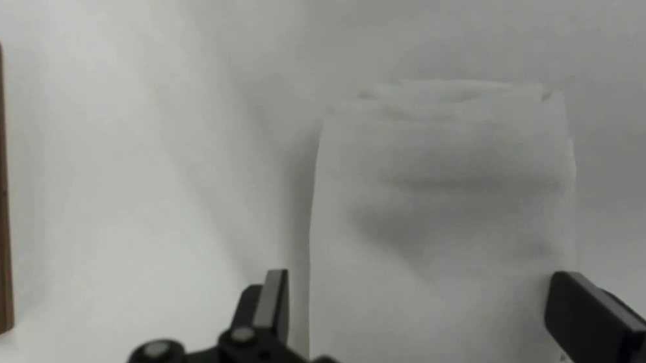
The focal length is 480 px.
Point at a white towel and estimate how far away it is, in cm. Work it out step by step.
Location: (442, 213)
Edges: (311, 237), (573, 242)
Span in the image = √((573 - 311)² + (242 - 237)²) = 262 px
Real span ≈ 9.4 cm
Depth = focal length · real span / span in the image = 480 · 9.4 / 262 = 17.2 cm
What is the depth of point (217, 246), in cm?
23.5
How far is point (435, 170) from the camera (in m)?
0.167
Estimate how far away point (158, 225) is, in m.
0.237
